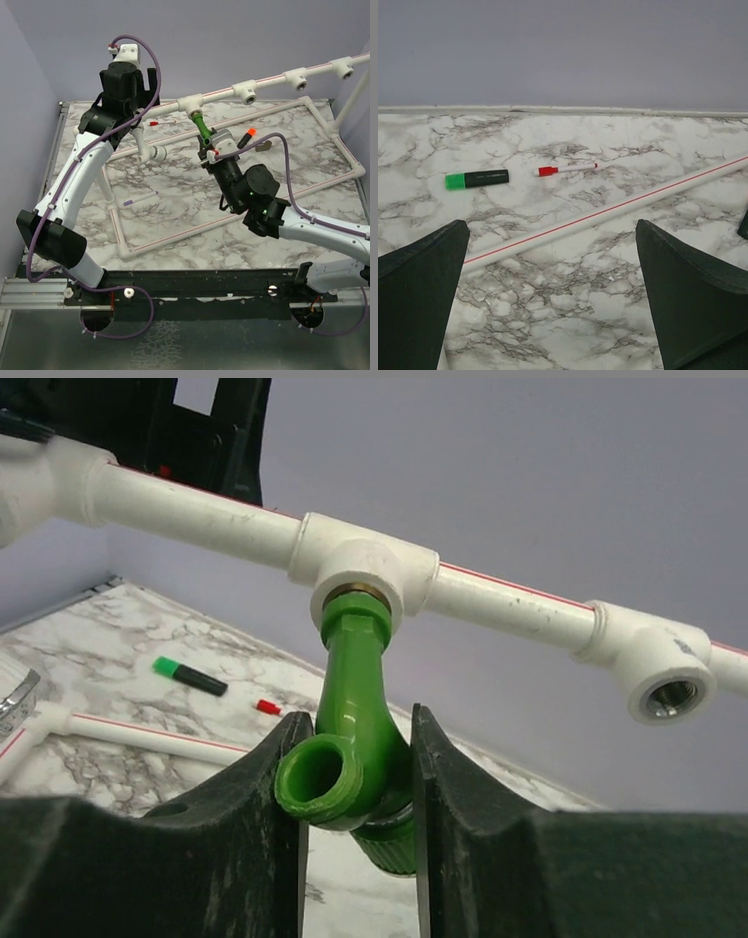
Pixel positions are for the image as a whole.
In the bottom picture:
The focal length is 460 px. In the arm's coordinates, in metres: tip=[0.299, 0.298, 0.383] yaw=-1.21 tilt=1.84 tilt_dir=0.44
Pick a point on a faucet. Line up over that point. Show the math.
Faucet: pixel (351, 716)
Spot straight below the gripper: (359, 721)
Gap right in the picture ≈ -0.006 m
Gap up in the picture ≈ -0.015 m
Picture right, in the arm's axes = (cos(yaw), sin(yaw)) = (cos(-1.21), sin(-1.21)) = (0.353, -0.936)
Picture up, in the arm's axes = (-sin(yaw), cos(yaw)) = (0.936, 0.353)
Move = gap right × picture right + gap up × picture up = -0.006 × (0.353, -0.936) + (-0.015) × (0.936, 0.353) = (-0.016, 0.000) m
Goal = tip + move = (0.299, 0.298) + (-0.016, 0.000) = (0.283, 0.298) m
Length of the move = √((-0.016)² + 0.000²) = 0.016 m
Lined up already (within 0.02 m)? 0.016 < 0.02, so yes
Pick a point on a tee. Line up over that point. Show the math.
Tee: pixel (363, 571)
Spot straight below the gripper: (359, 721)
Gap right in the picture ≈ -0.008 m
Gap up in the picture ≈ 0.053 m
Picture right, in the arm's axes = (cos(yaw), sin(yaw)) = (cos(-1.21), sin(-1.21)) = (0.353, -0.936)
Picture up, in the arm's axes = (-sin(yaw), cos(yaw)) = (0.936, 0.353)
Move = gap right × picture right + gap up × picture up = -0.008 × (0.353, -0.936) + 0.053 × (0.936, 0.353) = (0.047, 0.026) m
Goal = tip + move = (0.299, 0.298) + (0.047, 0.026) = (0.346, 0.324) m
Length of the move = √(0.047² + 0.026²) = 0.054 m
Lined up already (within 0.02 m)? 0.054 ≥ 0.02, so no
